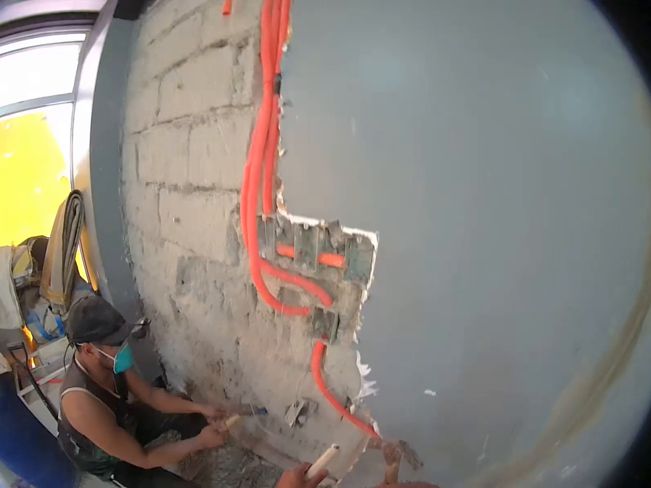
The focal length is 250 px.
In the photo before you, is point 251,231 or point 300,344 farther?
point 300,344

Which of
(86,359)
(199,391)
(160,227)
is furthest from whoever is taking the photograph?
(199,391)

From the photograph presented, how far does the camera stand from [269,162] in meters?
0.49

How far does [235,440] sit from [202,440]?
47.7 centimetres

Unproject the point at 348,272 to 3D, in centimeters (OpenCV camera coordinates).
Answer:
(4.6, 5.6, 48.9)

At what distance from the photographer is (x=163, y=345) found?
3.673 ft

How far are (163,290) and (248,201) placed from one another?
716 mm

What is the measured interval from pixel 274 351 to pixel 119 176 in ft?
3.42

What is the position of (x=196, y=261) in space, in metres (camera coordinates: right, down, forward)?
(-0.422, 0.055, 0.743)

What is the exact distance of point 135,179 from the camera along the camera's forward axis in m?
0.79

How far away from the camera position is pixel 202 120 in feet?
1.80

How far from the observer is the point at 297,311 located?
0.60 meters

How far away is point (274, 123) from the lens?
0.46 meters

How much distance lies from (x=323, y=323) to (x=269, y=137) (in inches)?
17.10

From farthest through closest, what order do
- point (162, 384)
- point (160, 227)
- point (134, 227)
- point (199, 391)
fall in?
1. point (162, 384)
2. point (199, 391)
3. point (134, 227)
4. point (160, 227)

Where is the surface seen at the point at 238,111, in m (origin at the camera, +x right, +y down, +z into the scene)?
(-0.195, -0.310, 0.499)

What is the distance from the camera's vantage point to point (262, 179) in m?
0.49

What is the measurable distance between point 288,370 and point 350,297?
0.33 m

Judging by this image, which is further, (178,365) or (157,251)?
(178,365)

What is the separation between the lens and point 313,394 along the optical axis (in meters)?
0.63

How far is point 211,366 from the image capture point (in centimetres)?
94.4

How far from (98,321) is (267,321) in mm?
494

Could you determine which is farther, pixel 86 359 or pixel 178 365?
pixel 178 365
